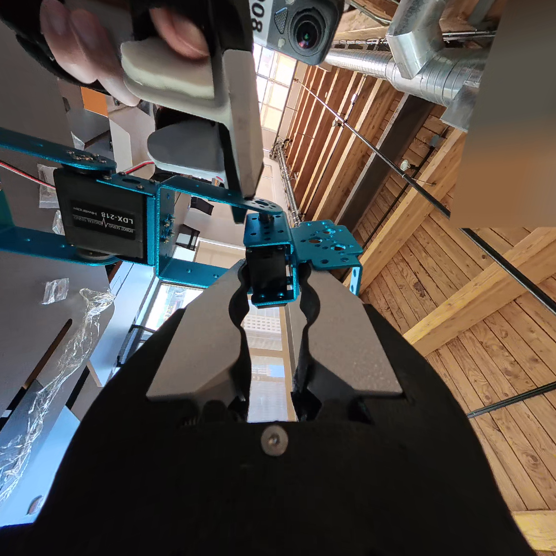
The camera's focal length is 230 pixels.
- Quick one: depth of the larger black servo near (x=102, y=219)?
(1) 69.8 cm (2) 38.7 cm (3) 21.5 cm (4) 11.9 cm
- (4)
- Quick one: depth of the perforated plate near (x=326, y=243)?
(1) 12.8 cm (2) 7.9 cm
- (1)
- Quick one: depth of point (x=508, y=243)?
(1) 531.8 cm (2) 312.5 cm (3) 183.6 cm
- (3)
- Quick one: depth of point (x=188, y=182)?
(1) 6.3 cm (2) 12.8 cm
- (2)
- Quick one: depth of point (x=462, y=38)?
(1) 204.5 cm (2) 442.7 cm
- (1)
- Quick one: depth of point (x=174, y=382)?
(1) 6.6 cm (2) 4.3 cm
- (1)
